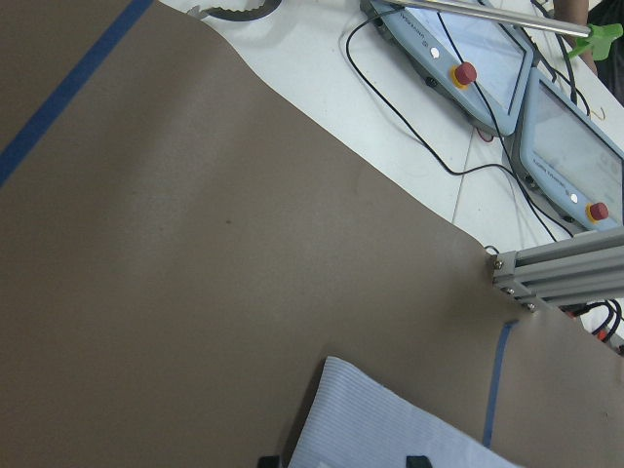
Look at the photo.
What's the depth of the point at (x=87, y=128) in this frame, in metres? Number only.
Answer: 0.266
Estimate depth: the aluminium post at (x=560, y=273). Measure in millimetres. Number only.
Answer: 379
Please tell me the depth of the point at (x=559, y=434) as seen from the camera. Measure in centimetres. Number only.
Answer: 43.6
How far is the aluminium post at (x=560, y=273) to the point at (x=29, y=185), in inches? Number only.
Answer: 15.3
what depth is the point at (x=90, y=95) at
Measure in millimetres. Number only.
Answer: 271
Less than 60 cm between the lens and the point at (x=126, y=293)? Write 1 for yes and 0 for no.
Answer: 1
